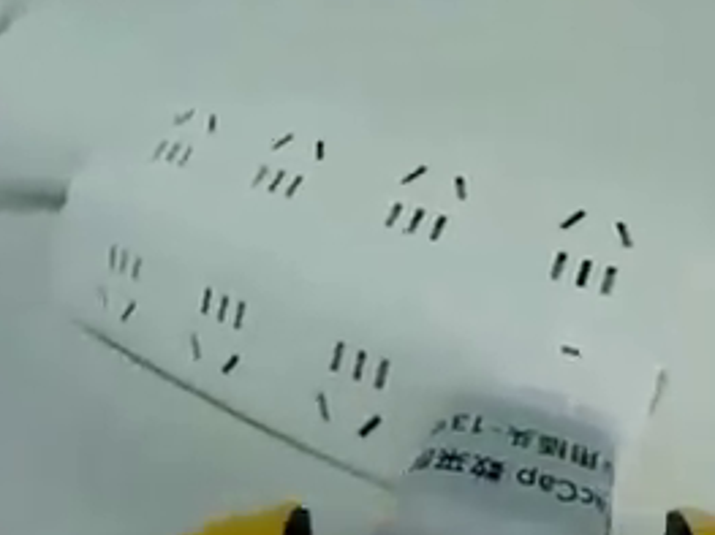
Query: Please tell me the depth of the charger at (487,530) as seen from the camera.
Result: 7.9 centimetres
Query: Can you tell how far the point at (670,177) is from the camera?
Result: 16.7 centimetres
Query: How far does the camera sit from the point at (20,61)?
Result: 31.3 centimetres
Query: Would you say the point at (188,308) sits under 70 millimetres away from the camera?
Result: no
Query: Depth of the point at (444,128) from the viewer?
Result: 19.7 centimetres
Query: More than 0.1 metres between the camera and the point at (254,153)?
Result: yes
